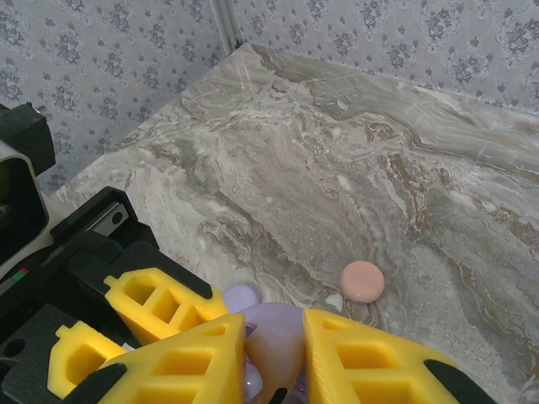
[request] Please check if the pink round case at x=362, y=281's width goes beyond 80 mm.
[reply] No
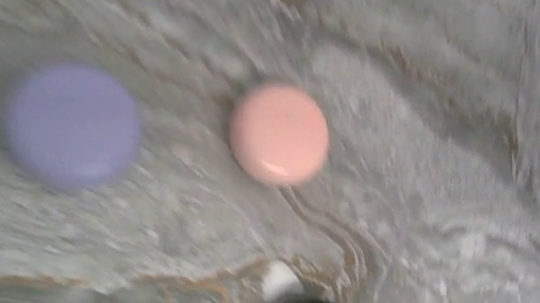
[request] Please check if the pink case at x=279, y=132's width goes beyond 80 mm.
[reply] No
